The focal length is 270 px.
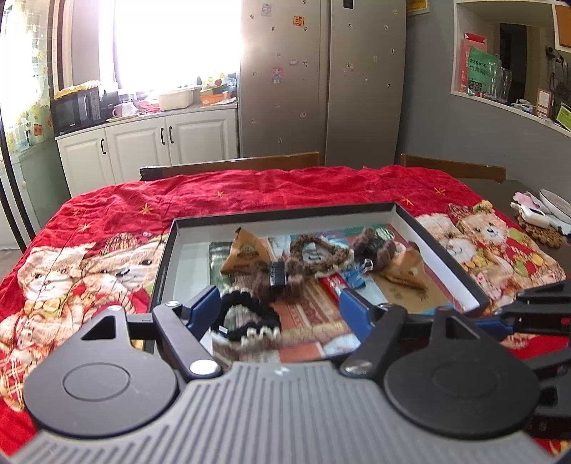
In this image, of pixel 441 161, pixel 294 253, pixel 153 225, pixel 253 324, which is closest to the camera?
pixel 253 324

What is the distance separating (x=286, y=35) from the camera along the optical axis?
1.028m

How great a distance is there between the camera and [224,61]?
5.465 ft

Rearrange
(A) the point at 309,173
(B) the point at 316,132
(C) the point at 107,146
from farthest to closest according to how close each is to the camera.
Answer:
1. (C) the point at 107,146
2. (B) the point at 316,132
3. (A) the point at 309,173

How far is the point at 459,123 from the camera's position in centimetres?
100.1

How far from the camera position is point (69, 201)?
1.426ft

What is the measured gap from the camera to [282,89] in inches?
46.36

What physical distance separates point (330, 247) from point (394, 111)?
135.6 centimetres

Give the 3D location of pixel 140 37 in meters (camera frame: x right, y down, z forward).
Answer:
(-1.100, -1.461, 1.436)

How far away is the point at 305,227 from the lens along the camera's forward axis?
1.168ft

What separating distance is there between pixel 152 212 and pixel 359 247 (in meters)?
0.330

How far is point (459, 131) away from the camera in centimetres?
100.9

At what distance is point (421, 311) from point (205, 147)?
63.55 inches

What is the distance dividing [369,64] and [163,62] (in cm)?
148.5

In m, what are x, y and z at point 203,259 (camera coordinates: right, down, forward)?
(-0.096, 0.039, 0.309)

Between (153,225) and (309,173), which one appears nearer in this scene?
(153,225)

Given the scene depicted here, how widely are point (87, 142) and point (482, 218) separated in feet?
6.730

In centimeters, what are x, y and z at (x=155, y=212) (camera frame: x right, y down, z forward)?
(-21.2, -2.3, 40.7)

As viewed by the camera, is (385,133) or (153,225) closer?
(153,225)

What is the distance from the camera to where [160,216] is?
399 mm

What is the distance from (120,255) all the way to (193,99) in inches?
61.97

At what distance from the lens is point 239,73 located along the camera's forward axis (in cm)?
109.9

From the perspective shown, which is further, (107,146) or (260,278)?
(107,146)
